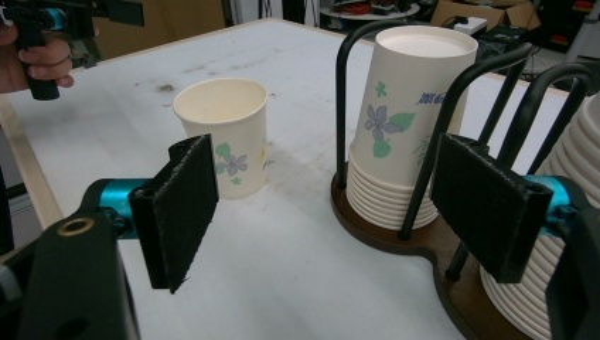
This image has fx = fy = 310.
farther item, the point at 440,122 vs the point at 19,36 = point at 19,36
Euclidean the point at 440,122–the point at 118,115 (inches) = 15
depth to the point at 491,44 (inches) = 60
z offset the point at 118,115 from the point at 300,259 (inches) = 7
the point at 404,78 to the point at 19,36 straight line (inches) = 14
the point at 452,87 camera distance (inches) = 6
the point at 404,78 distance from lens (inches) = 6
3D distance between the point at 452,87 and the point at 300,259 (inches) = 6
